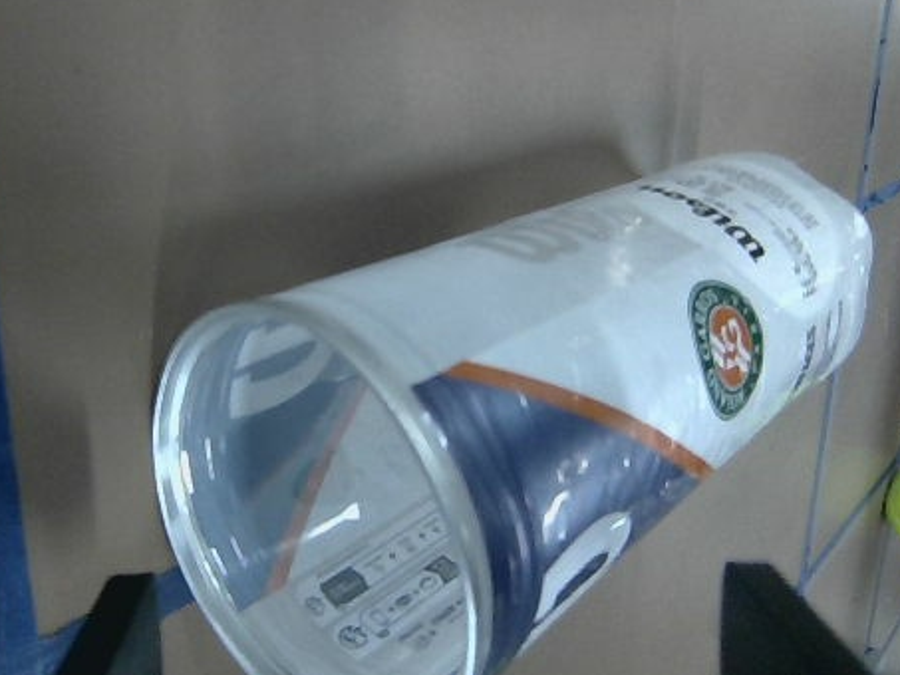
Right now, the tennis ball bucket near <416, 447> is 1.8 in from the gripper tips.
